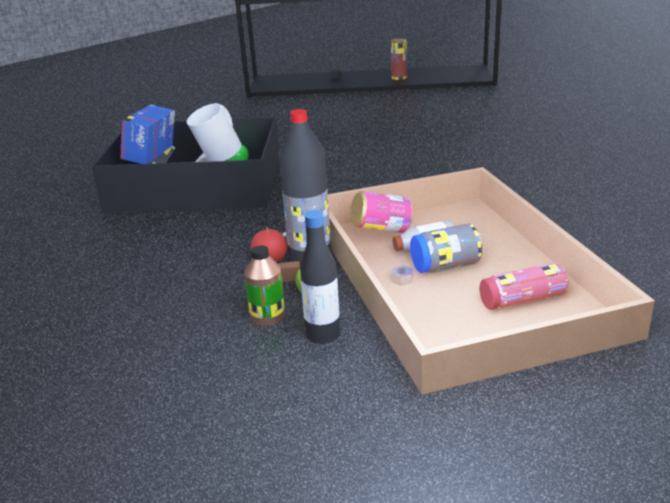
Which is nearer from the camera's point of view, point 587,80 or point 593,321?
point 593,321

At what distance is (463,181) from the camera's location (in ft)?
5.435

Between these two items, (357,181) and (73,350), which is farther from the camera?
(357,181)

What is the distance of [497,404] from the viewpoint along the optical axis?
3.539ft

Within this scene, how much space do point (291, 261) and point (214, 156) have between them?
16.63 inches

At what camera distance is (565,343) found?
3.760 ft

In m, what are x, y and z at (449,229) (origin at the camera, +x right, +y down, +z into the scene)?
(0.219, -0.043, 1.392)

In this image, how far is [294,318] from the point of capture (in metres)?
1.307

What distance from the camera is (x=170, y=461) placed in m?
1.014

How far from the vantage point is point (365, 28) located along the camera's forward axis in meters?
3.341

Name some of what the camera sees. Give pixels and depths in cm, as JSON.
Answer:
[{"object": "box", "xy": [146, 134], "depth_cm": 171.1}, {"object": "jar", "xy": [445, 248], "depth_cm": 136.7}]

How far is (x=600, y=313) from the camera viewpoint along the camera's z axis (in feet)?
3.734

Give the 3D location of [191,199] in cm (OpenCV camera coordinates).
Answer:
(-34.0, -12.4, 171.6)

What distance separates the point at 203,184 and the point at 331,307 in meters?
0.629

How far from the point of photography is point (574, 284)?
4.418 feet

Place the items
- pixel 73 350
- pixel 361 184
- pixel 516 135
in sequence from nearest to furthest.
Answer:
1. pixel 73 350
2. pixel 361 184
3. pixel 516 135

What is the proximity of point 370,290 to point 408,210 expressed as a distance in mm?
248

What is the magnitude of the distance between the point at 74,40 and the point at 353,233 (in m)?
2.284
